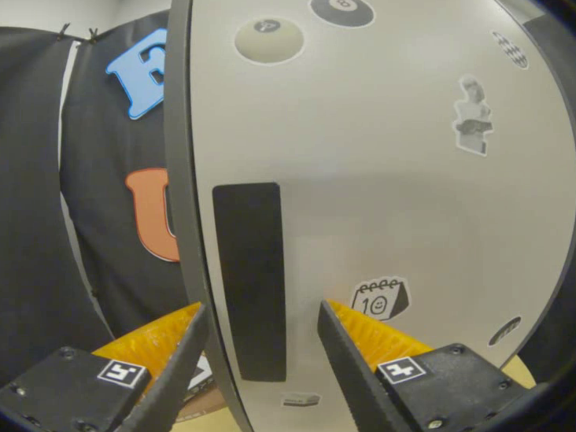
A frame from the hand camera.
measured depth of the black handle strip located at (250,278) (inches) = 6
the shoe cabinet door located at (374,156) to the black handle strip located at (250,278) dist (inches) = 4
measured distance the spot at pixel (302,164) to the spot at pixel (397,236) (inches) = 3
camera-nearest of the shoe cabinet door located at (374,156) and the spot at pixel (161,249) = shoe cabinet door located at (374,156)
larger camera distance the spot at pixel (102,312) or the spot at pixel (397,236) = spot at pixel (102,312)
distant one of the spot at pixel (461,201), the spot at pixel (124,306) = spot at pixel (124,306)
